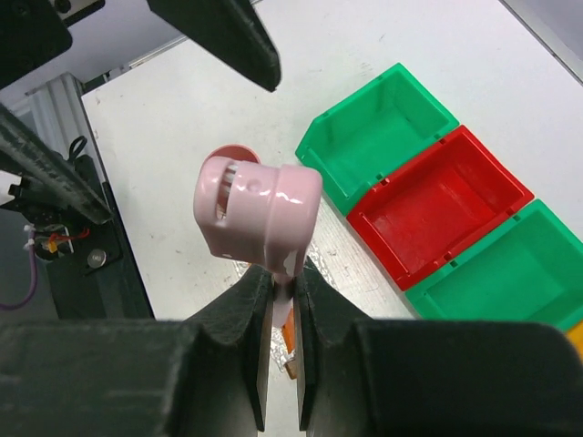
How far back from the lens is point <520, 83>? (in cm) about 52.8 cm
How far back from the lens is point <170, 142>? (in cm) about 59.3 cm
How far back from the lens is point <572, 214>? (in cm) about 46.4 cm
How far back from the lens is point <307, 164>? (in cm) about 51.2 cm
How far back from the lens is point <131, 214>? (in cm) about 56.6 cm
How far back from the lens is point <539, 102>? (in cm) about 51.4 cm
